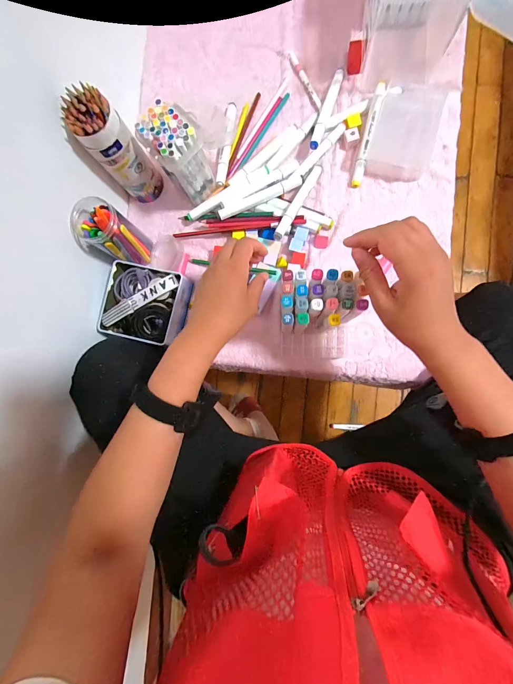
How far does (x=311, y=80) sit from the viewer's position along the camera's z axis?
0.512 m

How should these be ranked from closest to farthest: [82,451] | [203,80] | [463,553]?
[463,553] → [82,451] → [203,80]

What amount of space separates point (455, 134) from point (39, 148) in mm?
632

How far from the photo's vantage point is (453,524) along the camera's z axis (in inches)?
14.75

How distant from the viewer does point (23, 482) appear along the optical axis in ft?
1.264

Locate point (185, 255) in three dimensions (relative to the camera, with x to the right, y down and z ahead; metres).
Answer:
(-0.123, -0.149, 0.520)

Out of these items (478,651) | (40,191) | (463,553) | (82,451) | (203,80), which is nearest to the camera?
(478,651)

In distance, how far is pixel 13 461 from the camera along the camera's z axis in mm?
370

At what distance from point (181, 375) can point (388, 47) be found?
63.2 centimetres

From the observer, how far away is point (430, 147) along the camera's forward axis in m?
0.479

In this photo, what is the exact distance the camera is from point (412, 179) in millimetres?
488

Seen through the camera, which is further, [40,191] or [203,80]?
[203,80]

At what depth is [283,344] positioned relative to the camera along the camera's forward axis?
49.3cm

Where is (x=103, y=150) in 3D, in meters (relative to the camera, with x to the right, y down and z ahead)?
(-0.210, -0.262, 0.411)

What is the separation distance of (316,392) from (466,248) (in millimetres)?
643

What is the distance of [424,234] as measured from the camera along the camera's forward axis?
0.275 m

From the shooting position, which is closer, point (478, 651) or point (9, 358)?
point (478, 651)

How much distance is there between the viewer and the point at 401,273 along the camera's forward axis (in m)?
0.263

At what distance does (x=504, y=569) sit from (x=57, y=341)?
659 millimetres

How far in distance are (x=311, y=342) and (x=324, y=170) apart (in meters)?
0.291

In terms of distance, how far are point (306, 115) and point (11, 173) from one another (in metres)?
0.447

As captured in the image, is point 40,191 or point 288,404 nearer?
point 40,191

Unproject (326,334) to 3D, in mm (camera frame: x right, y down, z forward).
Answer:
(115, -12, 490)
